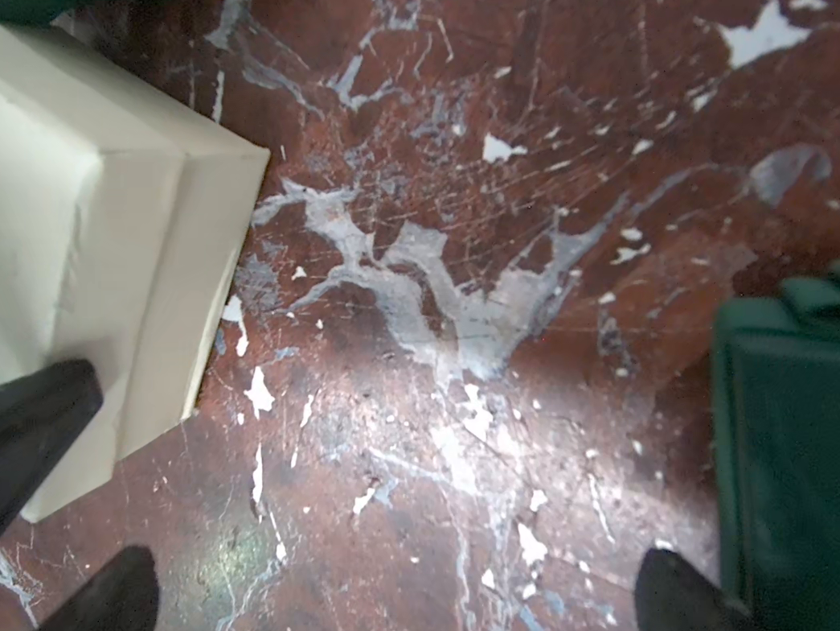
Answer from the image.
distance from fingertips to the box at (53, 200) ... 8.7cm
